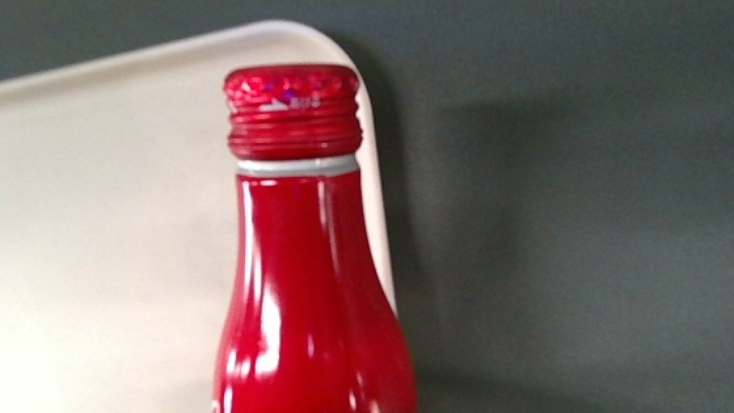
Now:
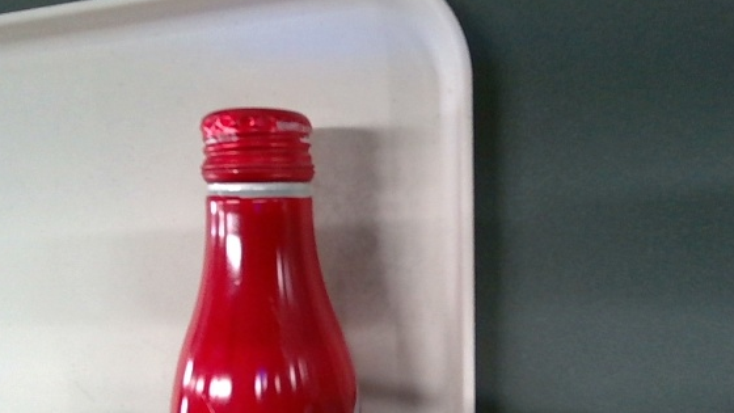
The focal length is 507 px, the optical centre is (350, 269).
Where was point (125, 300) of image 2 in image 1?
[117, 310]
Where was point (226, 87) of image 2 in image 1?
[182, 126]
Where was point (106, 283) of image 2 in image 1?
[100, 297]
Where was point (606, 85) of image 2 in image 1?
[491, 105]
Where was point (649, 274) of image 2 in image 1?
[540, 258]
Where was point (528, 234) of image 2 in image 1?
[441, 232]
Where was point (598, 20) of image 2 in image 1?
[480, 51]
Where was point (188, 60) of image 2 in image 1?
[148, 105]
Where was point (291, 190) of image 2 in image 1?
moved
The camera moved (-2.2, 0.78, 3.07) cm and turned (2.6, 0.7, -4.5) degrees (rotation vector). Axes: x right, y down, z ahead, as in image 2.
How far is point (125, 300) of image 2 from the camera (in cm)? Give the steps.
Same point in image 1: (117, 310)
Lens distortion: small
Without the rotation = (117, 310) rotated by (-2.6, -0.7, 4.5) degrees = (105, 315)
Parallax in x = 105 − 125 = -20 px
Pixels from centre = 105 − 350 = -245 px
Depth = (focal length × move right − pixels from centre × move ahead) / parallax = (507 × (-2.2) − (-245) × 3.07) / (-20) = (-1115.4 − (-752.15)) / (-20) = -363.25 / (-20) = 18.2 cm
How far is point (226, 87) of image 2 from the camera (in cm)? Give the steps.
Same point in image 1: (182, 126)
Lens distortion: small
Without the rotation = (182, 126) rotated by (-2.6, -0.7, 4.5) degrees = (188, 137)
Parallax in y = 137 − 87 = 50 px
Pixels from centre = 137 − 269 = -132 px
Depth = (focal length × move down − pixels from centre × move ahead) / parallax = (507 × 0.78 − (-132) × 3.07) / 50 = (395.46 − (-405.24)) / 50 = 800.7 / 50 = 16.0 cm
